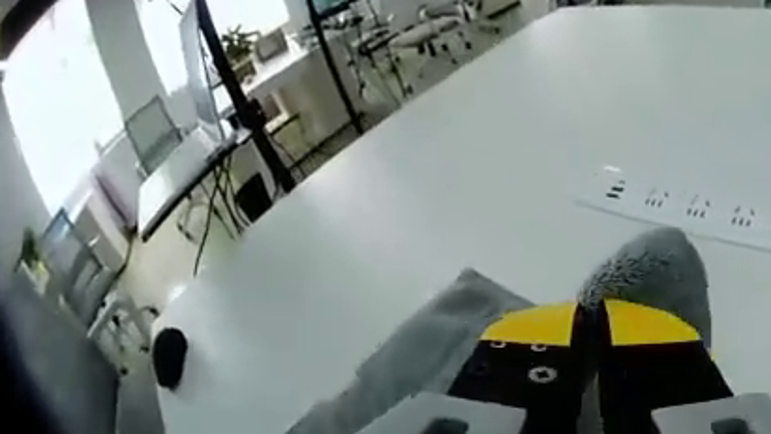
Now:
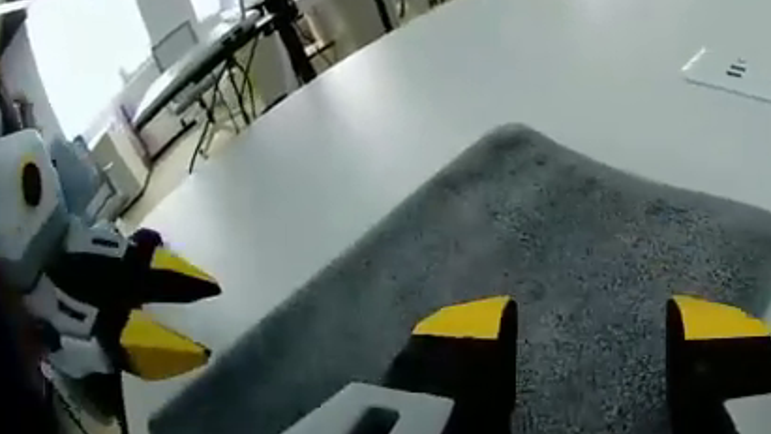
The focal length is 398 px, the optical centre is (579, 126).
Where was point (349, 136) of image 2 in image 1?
[331, 254]
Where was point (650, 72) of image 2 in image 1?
[550, 197]
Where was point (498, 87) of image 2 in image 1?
[438, 213]
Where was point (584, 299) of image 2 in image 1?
hidden
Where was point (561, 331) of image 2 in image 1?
hidden
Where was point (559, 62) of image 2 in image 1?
[484, 189]
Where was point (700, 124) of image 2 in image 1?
[581, 246]
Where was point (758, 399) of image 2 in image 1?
on the gripper
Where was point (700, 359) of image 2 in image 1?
on the gripper
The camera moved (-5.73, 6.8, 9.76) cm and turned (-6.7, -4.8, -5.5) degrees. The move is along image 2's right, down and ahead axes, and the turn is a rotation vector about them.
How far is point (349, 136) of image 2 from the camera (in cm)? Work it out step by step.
Match in image 1: (331, 254)
Lens distortion: too large to triangulate
Estimated depth ≈ 32.7 cm
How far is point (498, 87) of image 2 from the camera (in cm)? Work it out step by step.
Match in image 1: (438, 213)
Lens distortion: too large to triangulate
Estimated depth ≈ 34.1 cm
